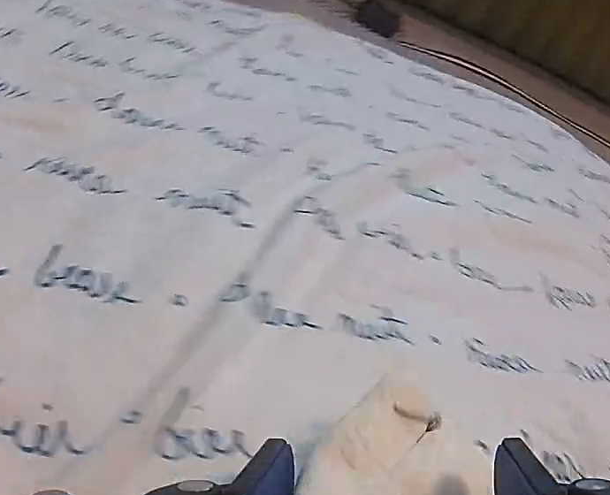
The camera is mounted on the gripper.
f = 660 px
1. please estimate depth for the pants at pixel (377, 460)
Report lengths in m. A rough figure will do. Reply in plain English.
The camera is separated from the pants at pixel (377, 460) by 0.20 meters.
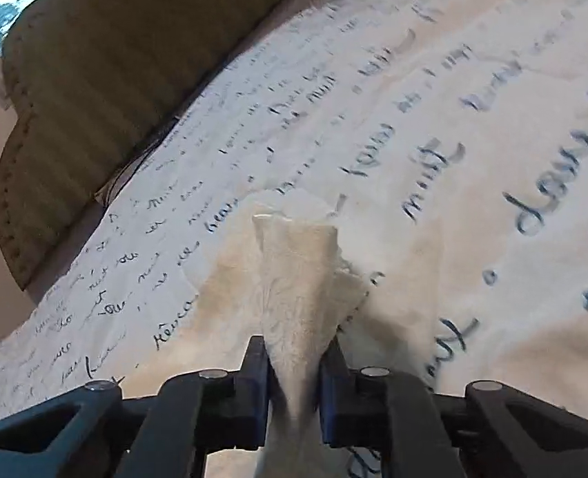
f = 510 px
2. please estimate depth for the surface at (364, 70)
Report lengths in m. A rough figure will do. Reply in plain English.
The camera is separated from the surface at (364, 70) by 0.36 meters.
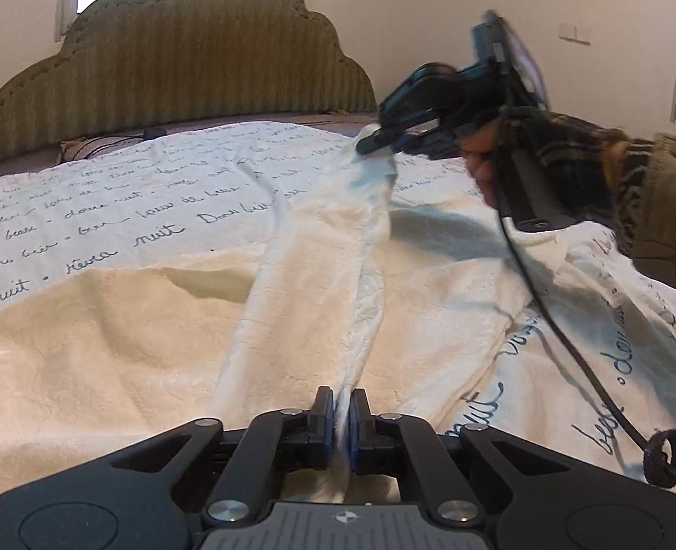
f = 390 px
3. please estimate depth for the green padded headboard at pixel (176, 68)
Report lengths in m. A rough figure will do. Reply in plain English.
The camera is separated from the green padded headboard at pixel (176, 68) by 1.29 meters.
